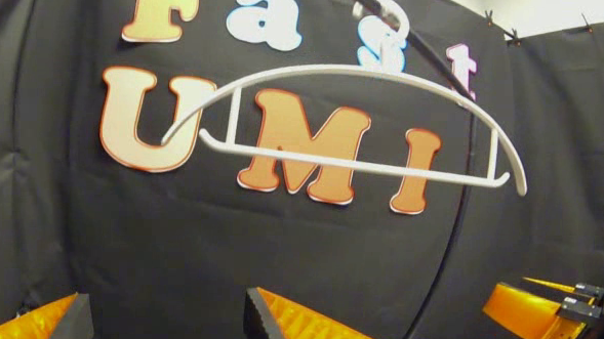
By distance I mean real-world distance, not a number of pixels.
Operator: Distance, pixel <121, 132> to pixel <217, 295>?
Robot: 617 mm
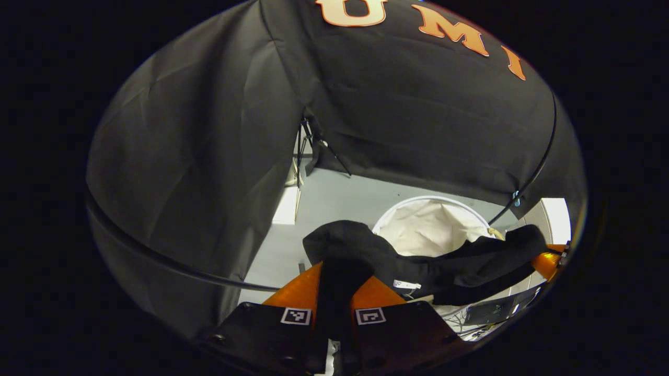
Operator: Distance, pixel <225, 243> to the white laundry hamper near <418, 206>?
Robot: 864 mm
